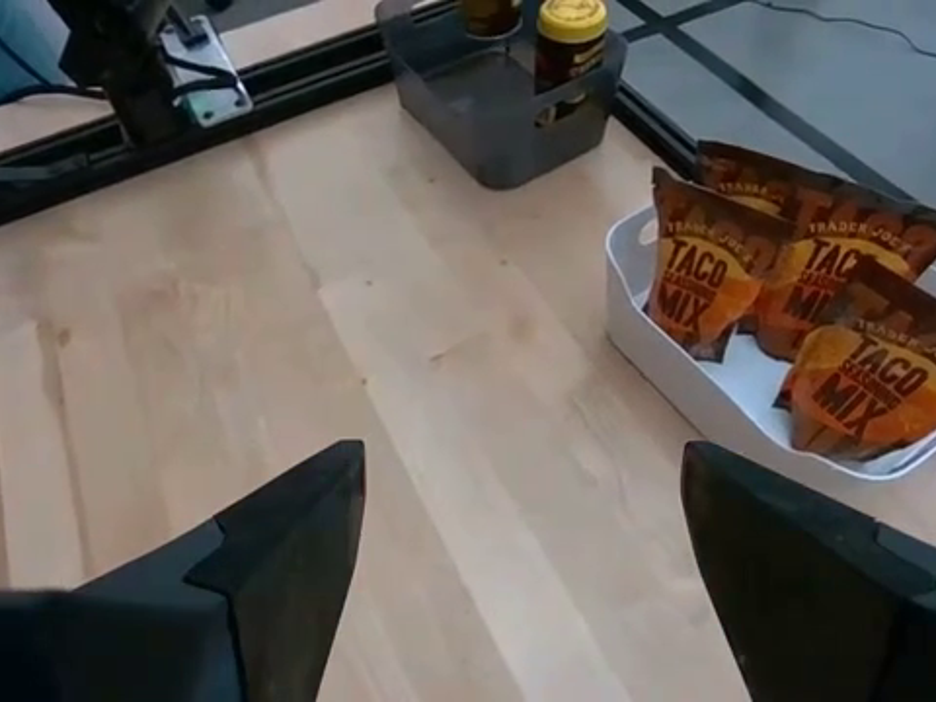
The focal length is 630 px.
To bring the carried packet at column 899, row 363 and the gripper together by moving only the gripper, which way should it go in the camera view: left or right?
right
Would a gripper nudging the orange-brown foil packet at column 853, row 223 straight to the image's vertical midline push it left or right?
left
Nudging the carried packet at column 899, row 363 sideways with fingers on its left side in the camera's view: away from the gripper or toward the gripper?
away from the gripper
